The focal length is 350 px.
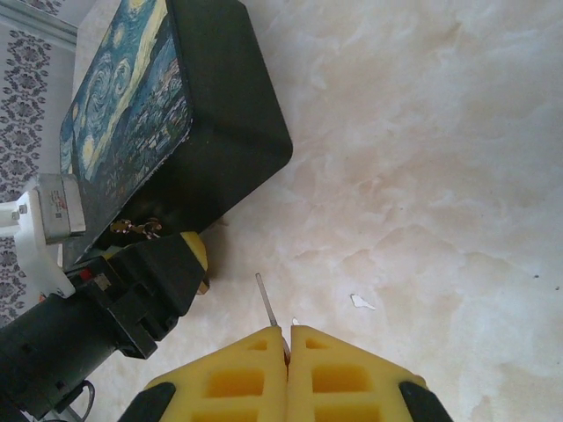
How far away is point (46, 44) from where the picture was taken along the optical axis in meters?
0.726

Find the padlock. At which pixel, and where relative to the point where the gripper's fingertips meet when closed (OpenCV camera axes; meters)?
(136, 229), offset (-0.114, -0.024, 0.176)

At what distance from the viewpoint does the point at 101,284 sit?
0.216m

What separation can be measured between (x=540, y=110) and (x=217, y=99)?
6.43 inches

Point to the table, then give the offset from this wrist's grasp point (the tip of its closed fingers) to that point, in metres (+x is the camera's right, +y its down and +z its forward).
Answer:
(423, 176), offset (0.074, -0.056, 0.088)

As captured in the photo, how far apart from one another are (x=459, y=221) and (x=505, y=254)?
0.080 feet

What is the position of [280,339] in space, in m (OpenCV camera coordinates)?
(0.000, 0.029, 0.081)

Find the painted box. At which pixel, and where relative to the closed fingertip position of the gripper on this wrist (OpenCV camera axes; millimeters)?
[149, 113], offset (-86, -101, 130)

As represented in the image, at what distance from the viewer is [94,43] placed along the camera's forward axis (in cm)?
62.4

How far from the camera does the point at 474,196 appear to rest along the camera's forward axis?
164mm

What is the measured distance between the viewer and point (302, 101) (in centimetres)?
24.8

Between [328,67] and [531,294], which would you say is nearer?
[531,294]

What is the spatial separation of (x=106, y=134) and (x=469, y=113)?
10.18 inches

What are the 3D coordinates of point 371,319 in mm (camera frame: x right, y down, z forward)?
(51, 59, 195)

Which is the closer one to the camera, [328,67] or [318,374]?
[318,374]

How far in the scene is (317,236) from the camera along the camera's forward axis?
0.227m

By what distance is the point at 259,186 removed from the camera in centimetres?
27.2

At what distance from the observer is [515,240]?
0.493ft

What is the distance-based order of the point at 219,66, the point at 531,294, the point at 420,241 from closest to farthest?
the point at 531,294 < the point at 420,241 < the point at 219,66

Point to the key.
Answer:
[266,301]

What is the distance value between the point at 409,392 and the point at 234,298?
23.1cm
